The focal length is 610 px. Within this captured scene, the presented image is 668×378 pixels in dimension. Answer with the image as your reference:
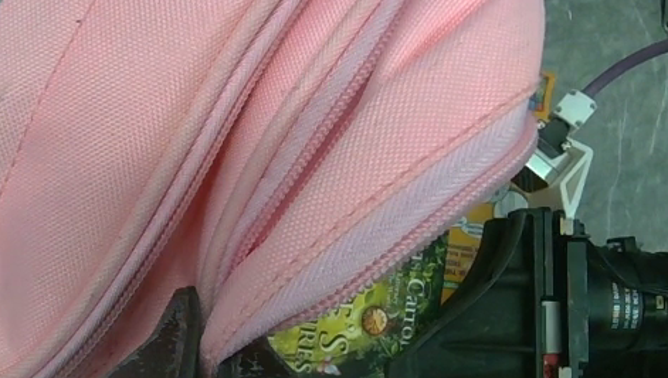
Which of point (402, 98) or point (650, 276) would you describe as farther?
point (650, 276)

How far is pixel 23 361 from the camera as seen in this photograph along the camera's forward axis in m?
0.14

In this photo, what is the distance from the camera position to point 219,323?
109 mm

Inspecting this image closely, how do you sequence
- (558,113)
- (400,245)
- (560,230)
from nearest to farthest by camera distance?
(400,245) < (560,230) < (558,113)

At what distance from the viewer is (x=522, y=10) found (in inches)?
5.46

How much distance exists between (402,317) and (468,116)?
9.87 inches

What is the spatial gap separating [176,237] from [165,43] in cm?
4.9

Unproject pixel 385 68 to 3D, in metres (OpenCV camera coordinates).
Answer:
(0.010, -0.025, 0.133)

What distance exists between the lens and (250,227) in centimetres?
12.5

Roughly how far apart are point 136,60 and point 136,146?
23 mm

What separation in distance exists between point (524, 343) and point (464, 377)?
3.7 cm

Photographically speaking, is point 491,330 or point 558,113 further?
point 558,113

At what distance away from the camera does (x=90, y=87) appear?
0.16 metres

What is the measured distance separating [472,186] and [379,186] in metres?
0.02

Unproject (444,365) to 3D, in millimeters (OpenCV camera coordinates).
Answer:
(60, 99, 345)

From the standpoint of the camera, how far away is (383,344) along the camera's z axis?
0.35 metres

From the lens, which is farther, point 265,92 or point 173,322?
point 265,92

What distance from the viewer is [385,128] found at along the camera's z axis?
0.13m

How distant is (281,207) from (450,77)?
0.141ft

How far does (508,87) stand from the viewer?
130mm

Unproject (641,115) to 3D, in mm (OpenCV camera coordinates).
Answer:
(287, -68, 629)

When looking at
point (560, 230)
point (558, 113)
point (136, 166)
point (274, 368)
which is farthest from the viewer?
point (558, 113)

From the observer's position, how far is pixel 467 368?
13.62 inches
